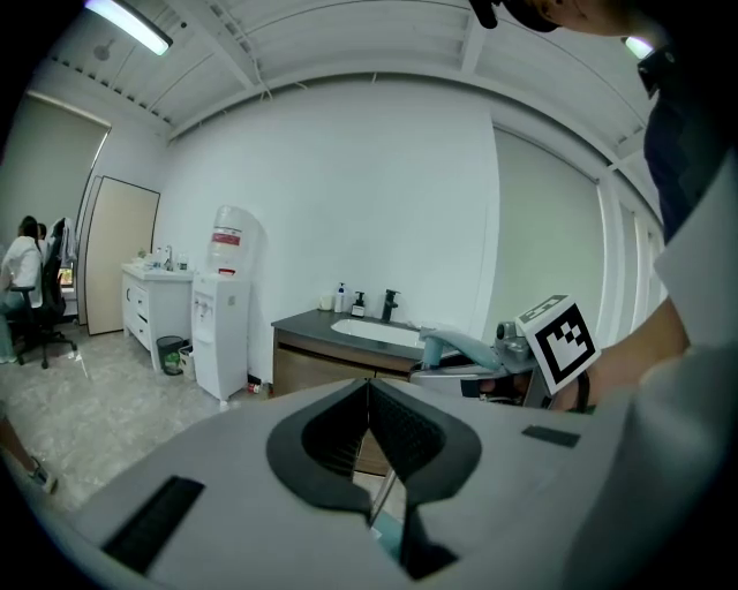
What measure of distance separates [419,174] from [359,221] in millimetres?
498

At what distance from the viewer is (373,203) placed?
1001 mm

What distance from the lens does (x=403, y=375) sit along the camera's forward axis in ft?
1.829

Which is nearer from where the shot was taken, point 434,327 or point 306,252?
point 434,327

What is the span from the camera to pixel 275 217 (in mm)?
1086

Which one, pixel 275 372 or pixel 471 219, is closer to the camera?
pixel 275 372

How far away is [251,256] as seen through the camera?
3.598 ft

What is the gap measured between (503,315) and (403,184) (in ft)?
3.574

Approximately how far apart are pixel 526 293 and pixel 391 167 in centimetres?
127.3

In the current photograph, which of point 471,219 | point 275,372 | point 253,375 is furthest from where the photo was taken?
point 253,375

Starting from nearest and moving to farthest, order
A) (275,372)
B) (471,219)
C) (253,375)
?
1. (275,372)
2. (471,219)
3. (253,375)

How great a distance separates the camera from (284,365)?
59.9 cm

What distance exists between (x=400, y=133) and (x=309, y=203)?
81.8 cm

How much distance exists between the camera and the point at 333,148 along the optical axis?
101.8 centimetres

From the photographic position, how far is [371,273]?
1020 mm

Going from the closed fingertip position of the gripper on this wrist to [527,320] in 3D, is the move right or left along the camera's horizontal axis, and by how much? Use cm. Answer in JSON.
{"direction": "right", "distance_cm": 15.8}

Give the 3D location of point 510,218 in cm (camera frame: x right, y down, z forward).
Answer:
(101.3, -53.5, 98.1)

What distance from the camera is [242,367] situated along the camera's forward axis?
1097 millimetres

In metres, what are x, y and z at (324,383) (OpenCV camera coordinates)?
(-0.158, 0.330, 0.587)

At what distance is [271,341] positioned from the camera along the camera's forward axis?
1.126 metres

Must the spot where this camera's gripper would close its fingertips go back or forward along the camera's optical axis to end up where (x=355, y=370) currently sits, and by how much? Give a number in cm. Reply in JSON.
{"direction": "forward", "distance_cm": 46.3}

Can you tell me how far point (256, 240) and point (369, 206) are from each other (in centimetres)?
83.0

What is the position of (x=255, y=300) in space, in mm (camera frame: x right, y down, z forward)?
(-809, 50, 1128)

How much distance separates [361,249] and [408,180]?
53.9 centimetres

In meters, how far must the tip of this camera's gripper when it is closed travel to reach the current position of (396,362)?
0.480

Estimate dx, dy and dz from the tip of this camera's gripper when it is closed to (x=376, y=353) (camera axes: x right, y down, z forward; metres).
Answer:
(0.020, 0.144, 0.443)
